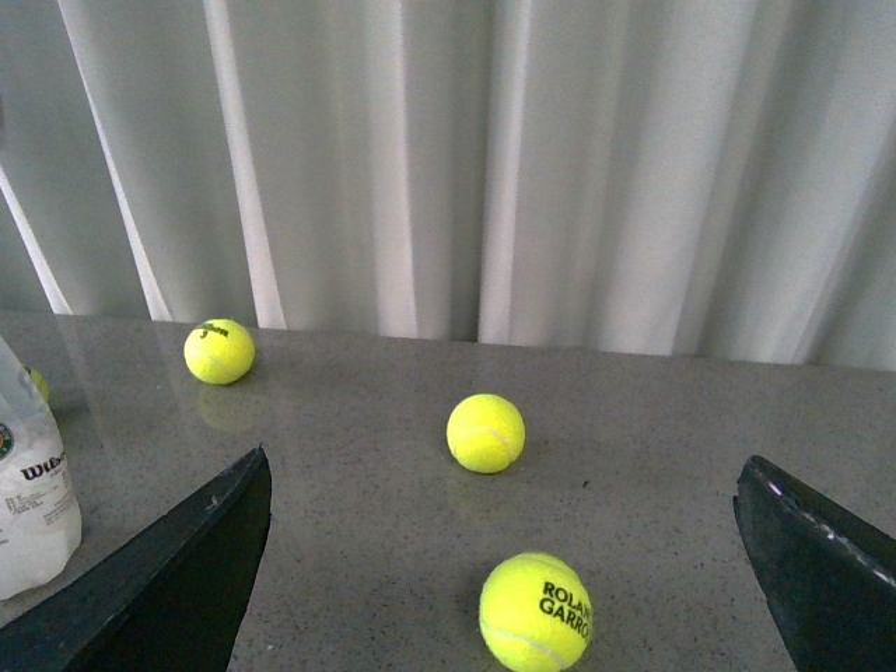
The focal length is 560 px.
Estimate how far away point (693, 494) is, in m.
0.468
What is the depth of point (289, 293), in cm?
67.0
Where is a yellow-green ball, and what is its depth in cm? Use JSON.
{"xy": [486, 430], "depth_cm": 45.3}
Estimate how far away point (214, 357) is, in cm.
55.6
